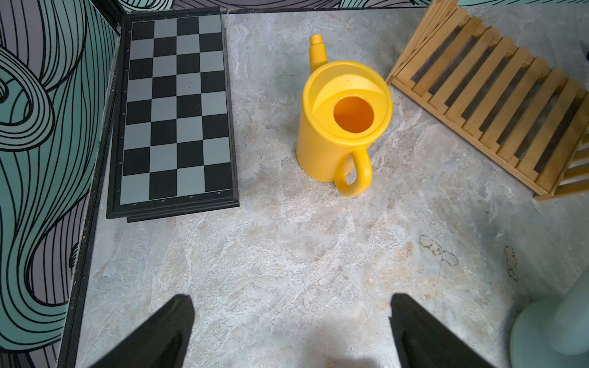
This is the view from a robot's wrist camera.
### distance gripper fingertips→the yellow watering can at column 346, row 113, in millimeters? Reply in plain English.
The straight-line distance between the gripper tips and the yellow watering can at column 346, row 113 is 197 mm.

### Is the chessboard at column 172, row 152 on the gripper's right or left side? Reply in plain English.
To grasp the chessboard at column 172, row 152, the jaws have to slide left.

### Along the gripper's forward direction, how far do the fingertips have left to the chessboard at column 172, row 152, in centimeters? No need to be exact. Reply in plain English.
Along the gripper's pointing direction, the chessboard at column 172, row 152 lies ahead of the fingertips by 21 cm.

